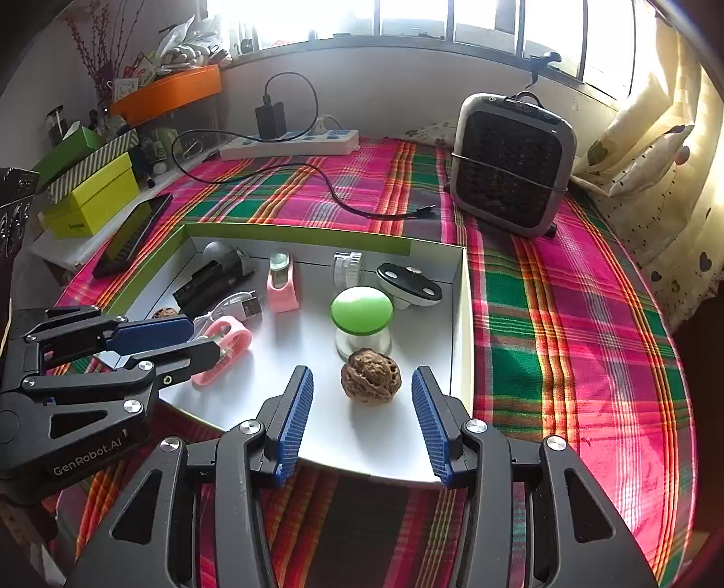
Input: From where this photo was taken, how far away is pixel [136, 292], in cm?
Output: I'd say 16.9 cm.
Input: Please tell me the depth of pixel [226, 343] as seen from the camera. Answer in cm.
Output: I'd say 14.9 cm.
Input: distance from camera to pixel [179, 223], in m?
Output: I'd say 0.280 m.
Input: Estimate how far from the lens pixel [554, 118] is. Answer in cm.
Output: Around 15.3 cm.
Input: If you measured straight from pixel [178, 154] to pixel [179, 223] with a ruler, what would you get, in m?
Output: Around 0.325 m.
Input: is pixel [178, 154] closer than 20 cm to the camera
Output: no
